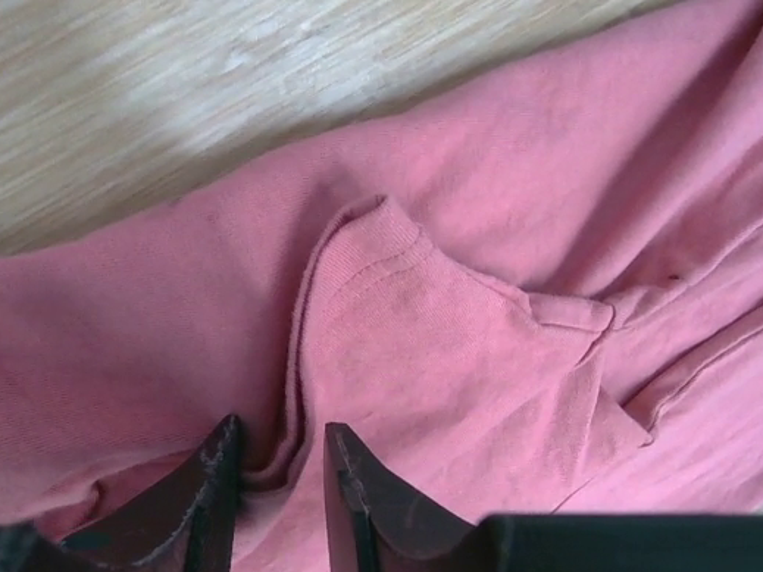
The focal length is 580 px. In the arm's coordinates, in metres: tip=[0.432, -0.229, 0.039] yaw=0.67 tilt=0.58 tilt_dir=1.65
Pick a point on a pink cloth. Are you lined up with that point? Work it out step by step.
Pink cloth: at (507, 278)
Going straight down, the gripper lands at: (282, 422)
Offset right in the picture ≈ 0.070 m
Offset up in the picture ≈ 0.032 m
Picture right, in the arm's axes = (cos(yaw), sin(yaw)) = (cos(0.67), sin(0.67)) = (0.784, 0.621)
Picture up, in the arm's axes = (-sin(yaw), cos(yaw)) = (-0.621, 0.784)
Move = offset right * picture right + offset up * picture up = 0.070 * (0.784, 0.621) + 0.032 * (-0.621, 0.784) = (0.035, 0.069) m
Target = tip + move = (0.432, -0.229) + (0.035, 0.069) = (0.467, -0.160) m
Length of the move = sqrt(0.035^2 + 0.069^2) = 0.077 m
Lined up (within 0.02 m)? 0.077 >= 0.02, so no
